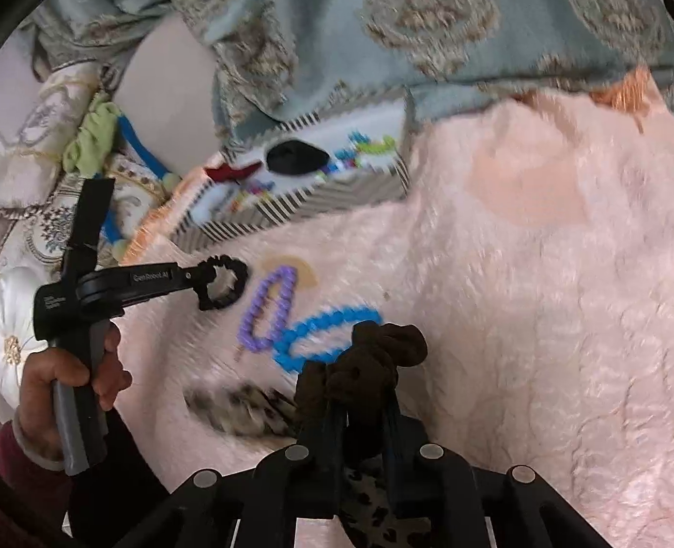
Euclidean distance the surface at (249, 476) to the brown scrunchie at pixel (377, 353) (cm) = 7.0
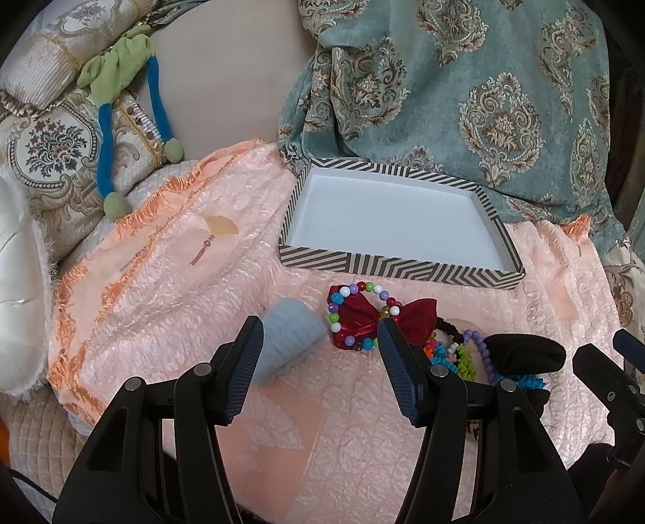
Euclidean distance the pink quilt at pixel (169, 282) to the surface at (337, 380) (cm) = 23.4
